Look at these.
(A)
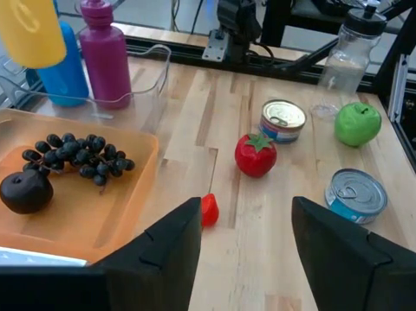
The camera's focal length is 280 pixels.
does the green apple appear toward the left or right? right
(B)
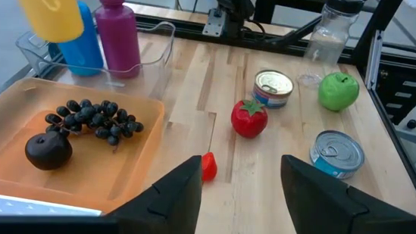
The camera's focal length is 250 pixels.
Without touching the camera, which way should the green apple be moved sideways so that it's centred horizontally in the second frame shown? left
